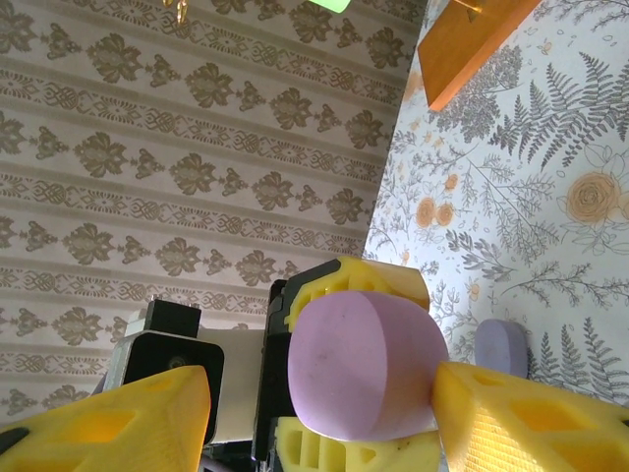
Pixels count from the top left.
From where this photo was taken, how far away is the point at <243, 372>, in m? 0.185 m from the camera.
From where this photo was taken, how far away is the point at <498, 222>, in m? 0.379 m from the camera.
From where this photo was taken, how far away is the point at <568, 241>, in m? 0.307 m from the camera.
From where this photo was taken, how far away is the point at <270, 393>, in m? 0.170 m from the camera.
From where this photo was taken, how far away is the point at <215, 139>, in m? 0.622 m from the camera.
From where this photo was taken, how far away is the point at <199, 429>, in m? 0.087 m from the camera.
